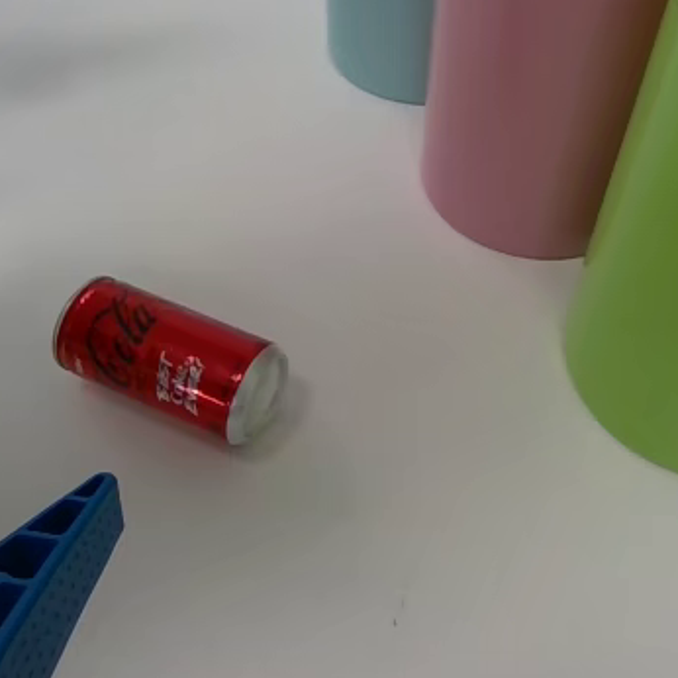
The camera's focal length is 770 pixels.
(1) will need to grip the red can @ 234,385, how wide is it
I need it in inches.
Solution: 1.9 inches
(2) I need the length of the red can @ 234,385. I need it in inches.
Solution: 4.5 inches
